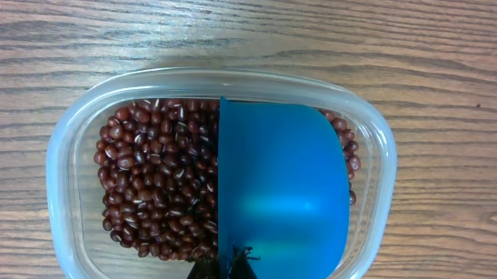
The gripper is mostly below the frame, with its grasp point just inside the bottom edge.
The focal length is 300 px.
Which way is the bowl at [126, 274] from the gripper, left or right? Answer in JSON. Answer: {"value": "left"}
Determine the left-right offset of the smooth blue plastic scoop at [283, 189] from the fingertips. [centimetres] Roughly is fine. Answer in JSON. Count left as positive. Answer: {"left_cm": -2}
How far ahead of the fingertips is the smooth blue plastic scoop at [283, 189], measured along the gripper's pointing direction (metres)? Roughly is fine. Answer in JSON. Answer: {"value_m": 0.02}
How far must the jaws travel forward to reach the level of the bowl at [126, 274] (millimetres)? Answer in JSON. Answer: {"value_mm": 95}
